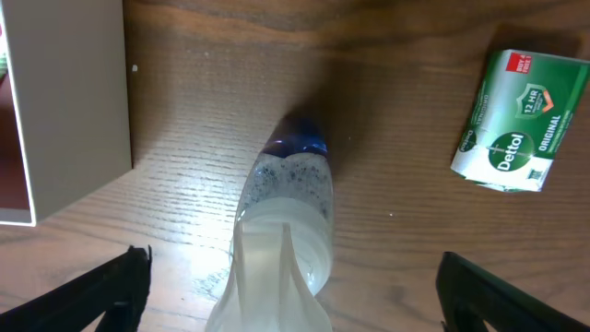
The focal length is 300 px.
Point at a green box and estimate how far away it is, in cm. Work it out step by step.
Pixel: (533, 84)
Endpoints: (495, 188), (544, 54)
Span in pixels = √((544 − 495)² + (188 − 54)²) = 143 px
Real span ≈ 8.9 cm
Depth = focal length × real span ÷ span in pixels = 300 × 8.9 ÷ 143 = 18.7 cm
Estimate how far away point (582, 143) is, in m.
0.220
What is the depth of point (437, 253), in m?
0.252
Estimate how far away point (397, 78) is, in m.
0.213
